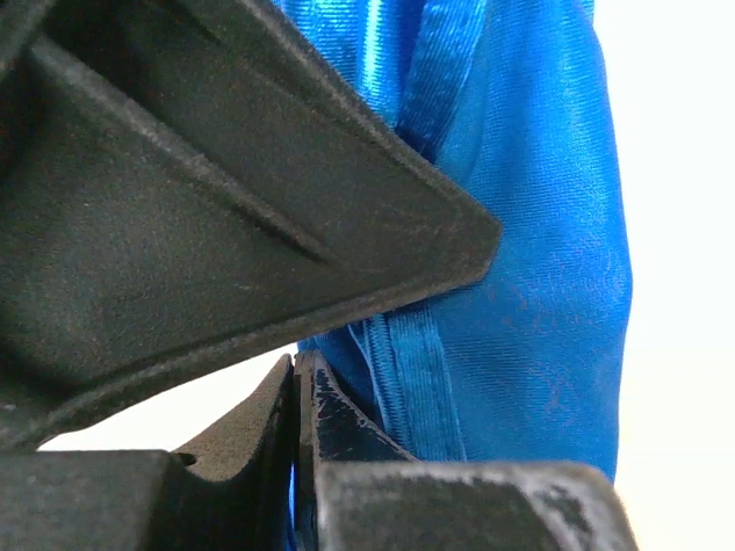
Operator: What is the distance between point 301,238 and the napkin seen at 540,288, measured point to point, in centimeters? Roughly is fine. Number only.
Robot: 6
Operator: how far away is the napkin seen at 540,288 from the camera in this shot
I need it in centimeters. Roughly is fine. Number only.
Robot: 11
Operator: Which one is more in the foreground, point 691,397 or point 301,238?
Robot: point 301,238
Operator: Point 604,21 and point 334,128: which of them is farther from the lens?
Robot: point 604,21
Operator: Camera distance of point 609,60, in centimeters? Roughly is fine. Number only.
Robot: 11
